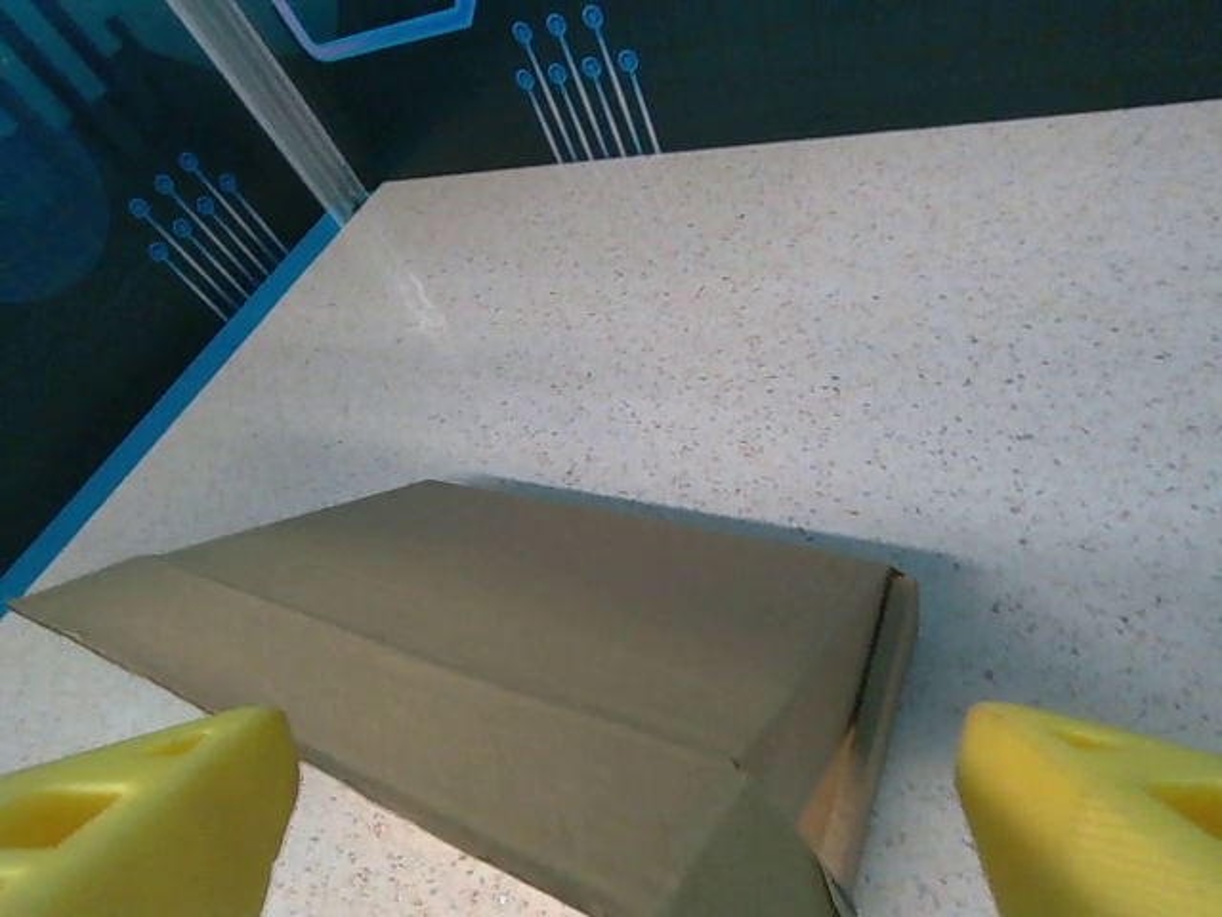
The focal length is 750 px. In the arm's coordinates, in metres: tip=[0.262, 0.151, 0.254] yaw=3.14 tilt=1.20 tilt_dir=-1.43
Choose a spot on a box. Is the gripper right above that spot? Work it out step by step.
Box: pixel (516, 669)
Where the gripper would land: (767, 889)
Offset right in the image ≈ -0.068 m
Offset up in the image ≈ 0.066 m
Image right, in the arm's axes = (cos(yaw), sin(yaw)) = (cos(3.14), sin(3.14)) = (-1.000, 0.002)
Image up, in the arm's axes = (-sin(yaw), cos(yaw)) = (-0.002, -1.000)
Move = offset right × image right + offset up × image up = -0.068 × (-1.000, 0.002) + 0.066 × (-0.002, -1.000) = (0.068, -0.066) m
New position = tip + move = (0.262, 0.151) + (0.068, -0.066) = (0.330, 0.085) m
Distance to move = √(0.068² + (-0.066)²) = 0.095 m
Lined up (within 0.02 m)? 0.095 ≥ 0.02, so no
